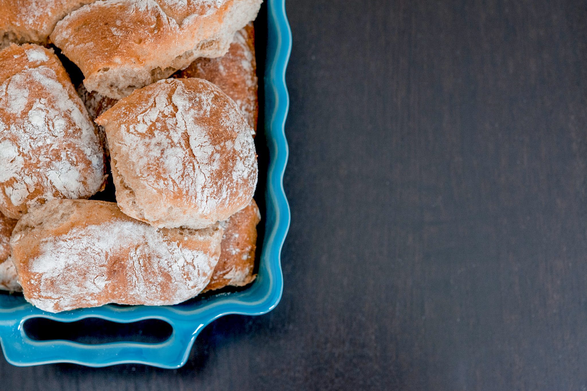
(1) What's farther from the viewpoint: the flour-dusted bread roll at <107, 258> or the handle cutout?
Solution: The handle cutout.
